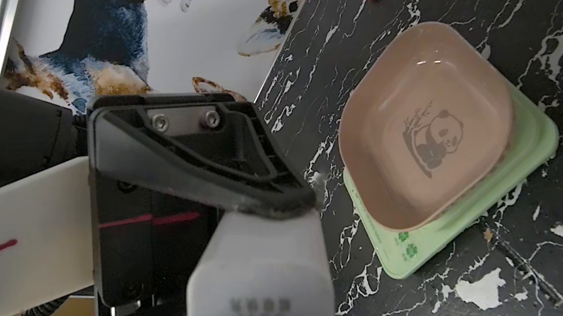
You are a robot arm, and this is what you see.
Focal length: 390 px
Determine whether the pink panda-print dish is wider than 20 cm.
Nope.
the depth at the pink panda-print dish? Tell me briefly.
36.6 cm, roughly.
